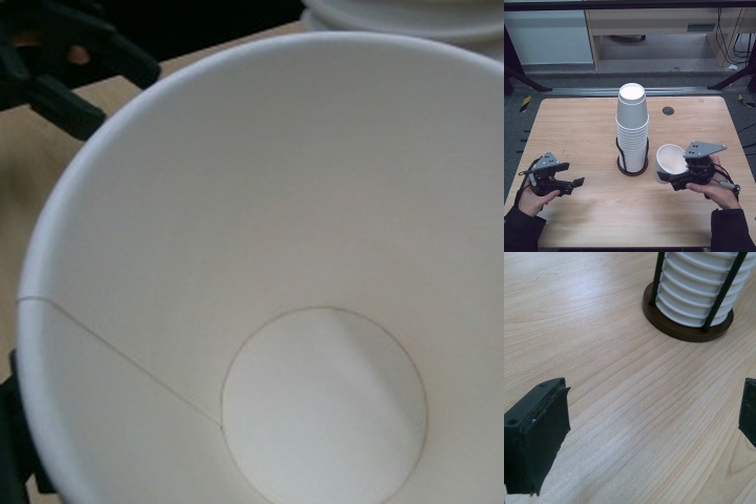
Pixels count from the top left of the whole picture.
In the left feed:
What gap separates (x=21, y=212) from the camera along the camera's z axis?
384 mm

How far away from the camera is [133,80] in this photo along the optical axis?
34.9cm

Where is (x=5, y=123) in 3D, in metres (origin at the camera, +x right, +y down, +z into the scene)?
(-0.247, -0.131, 0.491)

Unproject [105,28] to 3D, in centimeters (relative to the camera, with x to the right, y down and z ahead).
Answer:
(-10.1, -15.7, 33.3)

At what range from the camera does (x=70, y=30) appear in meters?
0.326

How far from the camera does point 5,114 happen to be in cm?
50.3

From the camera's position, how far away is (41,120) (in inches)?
19.17

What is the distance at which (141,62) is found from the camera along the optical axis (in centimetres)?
34.0

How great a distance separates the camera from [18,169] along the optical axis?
0.427 metres

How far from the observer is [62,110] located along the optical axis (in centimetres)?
28.6

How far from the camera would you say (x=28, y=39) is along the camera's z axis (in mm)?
323
